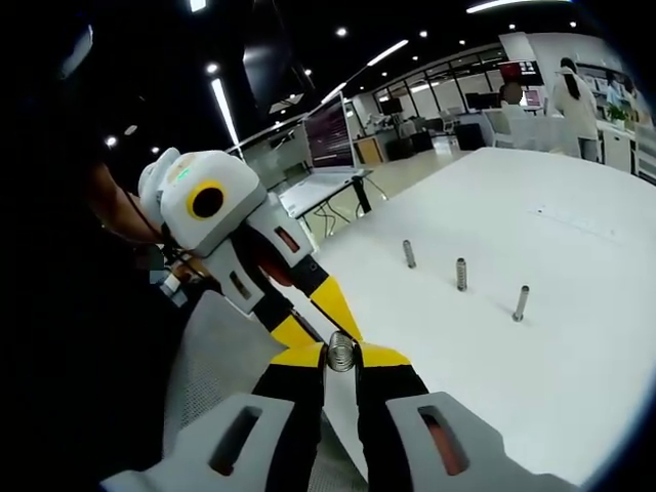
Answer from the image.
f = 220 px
What distance separates the spot at pixel (511, 230) from the camera? Say it as you would aloud. Answer: Thirty-four centimetres.
What distance separates the spot at pixel (290, 257) from the camera? Say it as you would aloud. Answer: Fifteen centimetres.
What distance separates the spot at pixel (294, 112) from the camera? Say it as you would aloud. Answer: Five hundred twenty-five centimetres.
What distance separates the spot at pixel (405, 351) from the camera? Say it as you would aloud. Answer: Twenty-six centimetres.
What distance separates the spot at pixel (250, 151) from the camera? Say it as you would aloud. Answer: Five hundred fifty-one centimetres.
